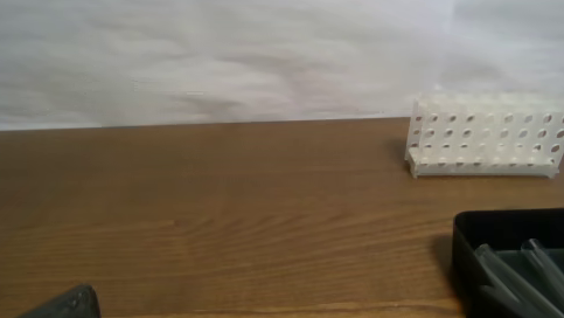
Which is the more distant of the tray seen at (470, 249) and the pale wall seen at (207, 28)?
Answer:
The pale wall
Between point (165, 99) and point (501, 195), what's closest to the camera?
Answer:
Point (501, 195)
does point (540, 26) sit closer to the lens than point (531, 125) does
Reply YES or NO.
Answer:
NO
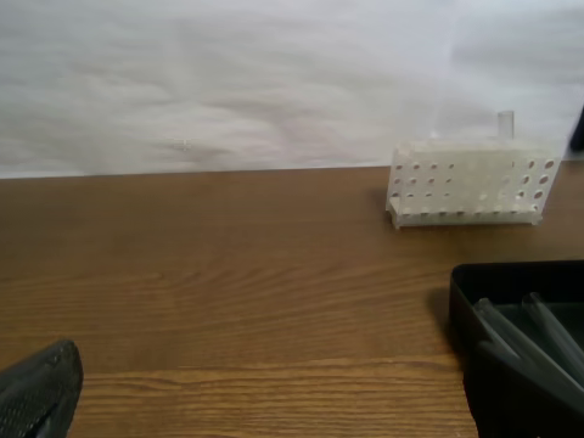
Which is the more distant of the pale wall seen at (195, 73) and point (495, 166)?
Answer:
The pale wall seen at (195, 73)
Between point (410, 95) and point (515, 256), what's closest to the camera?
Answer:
Point (515, 256)
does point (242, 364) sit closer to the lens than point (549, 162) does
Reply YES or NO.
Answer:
YES
